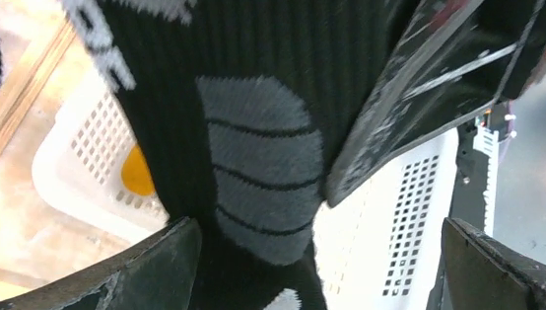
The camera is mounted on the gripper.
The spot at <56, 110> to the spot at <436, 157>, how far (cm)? 40.7 cm
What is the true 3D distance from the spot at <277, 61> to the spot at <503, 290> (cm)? 7.4 cm
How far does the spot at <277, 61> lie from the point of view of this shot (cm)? 9.6 cm
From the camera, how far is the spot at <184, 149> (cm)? 12.0 cm
